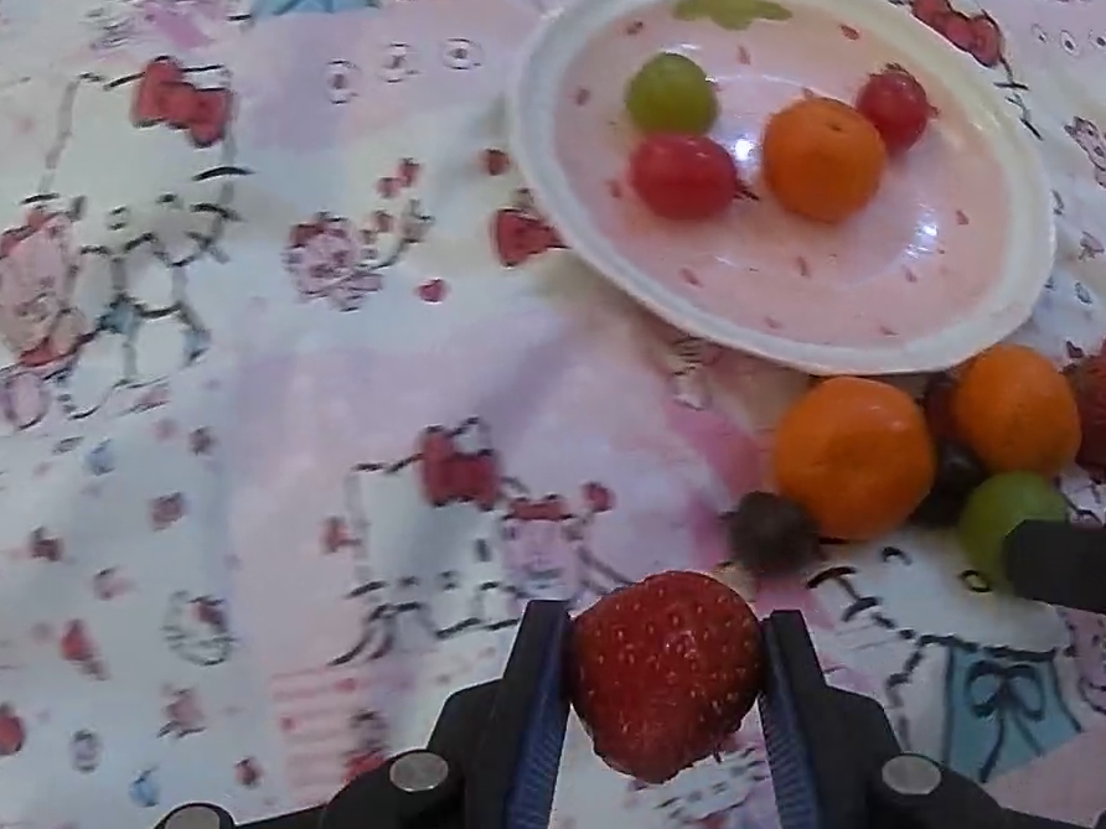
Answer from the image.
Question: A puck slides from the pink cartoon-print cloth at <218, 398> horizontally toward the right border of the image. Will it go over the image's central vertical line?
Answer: yes

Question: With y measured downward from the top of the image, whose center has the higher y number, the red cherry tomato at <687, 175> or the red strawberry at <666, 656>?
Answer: the red strawberry

